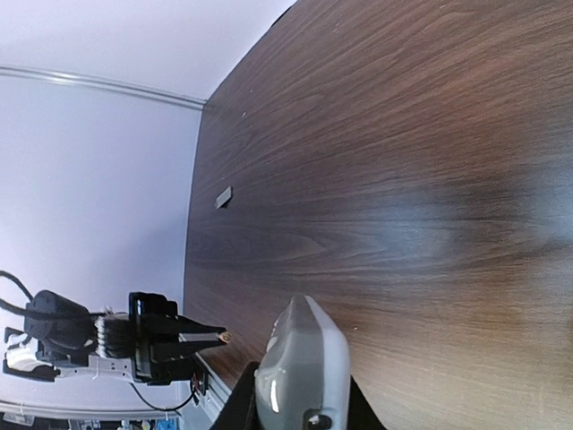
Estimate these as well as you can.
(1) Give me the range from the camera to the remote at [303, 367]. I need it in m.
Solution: From the viewpoint of this photo, the remote at [303, 367] is 0.059 meters away.
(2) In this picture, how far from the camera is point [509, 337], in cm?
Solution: From where the picture was taken, point [509, 337] is about 14.9 centimeters away.
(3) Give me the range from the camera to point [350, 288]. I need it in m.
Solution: Point [350, 288] appears at a camera distance of 0.281 meters.
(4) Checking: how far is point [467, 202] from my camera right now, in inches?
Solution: Point [467, 202] lies at roughly 7.5 inches from the camera.
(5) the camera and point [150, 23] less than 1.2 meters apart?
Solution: yep
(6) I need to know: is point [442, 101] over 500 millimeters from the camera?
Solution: nope
